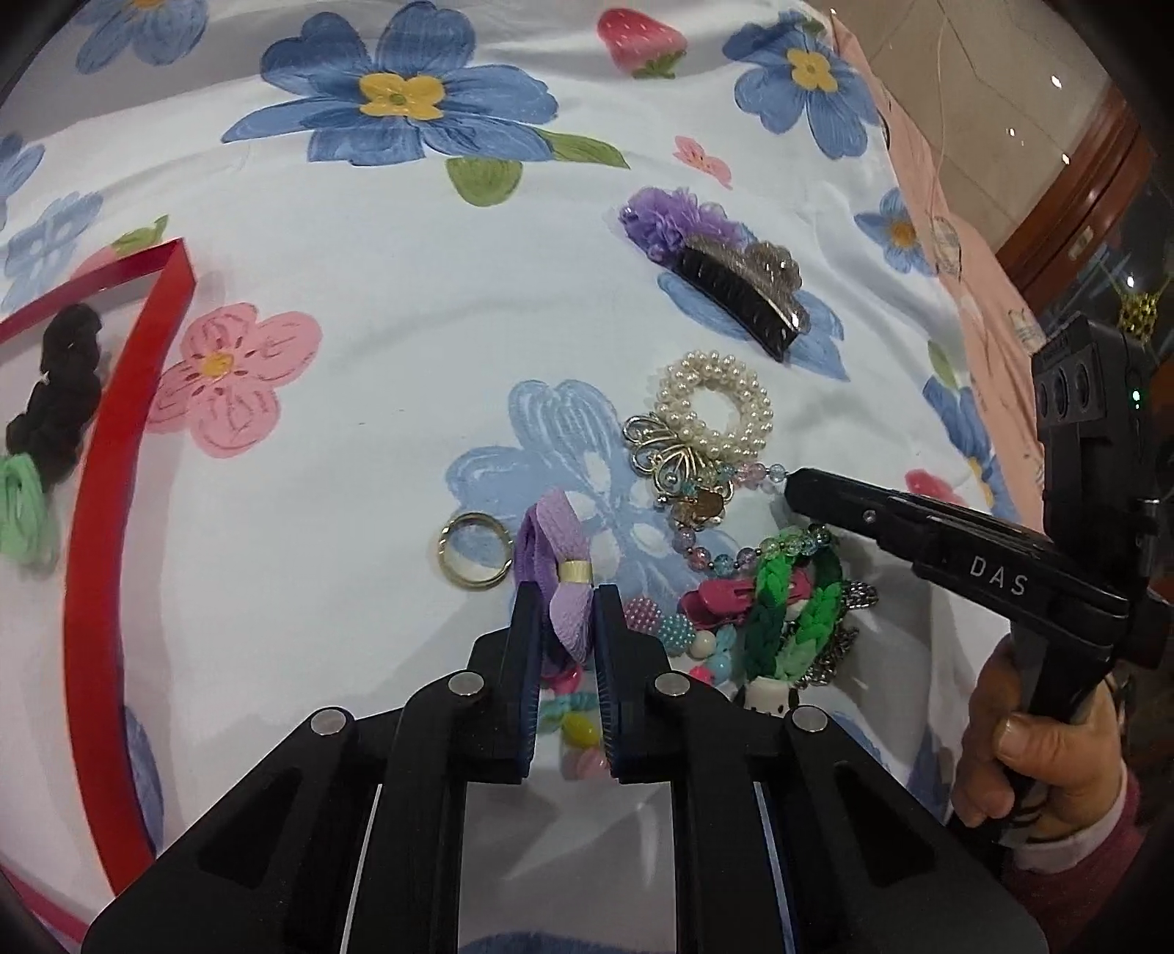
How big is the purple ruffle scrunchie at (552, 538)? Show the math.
True size ≈ 4.3 cm
Edges: (545, 494), (558, 639)
Size in the image = √((558 − 545)² + (639 − 494)²) = 146 px
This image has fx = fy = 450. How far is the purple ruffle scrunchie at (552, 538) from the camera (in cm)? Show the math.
Distance = focal length × true size ÷ size in the image = 450 × 4.3 ÷ 146 = 13.3 cm
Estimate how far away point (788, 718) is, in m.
0.068
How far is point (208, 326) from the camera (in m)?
0.144
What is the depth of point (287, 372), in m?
0.146
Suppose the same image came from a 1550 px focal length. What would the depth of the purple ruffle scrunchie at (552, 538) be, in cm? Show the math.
Distance = focal length × true size ÷ size in the image = 1550 × 4.3 ÷ 146 = 45.7 cm
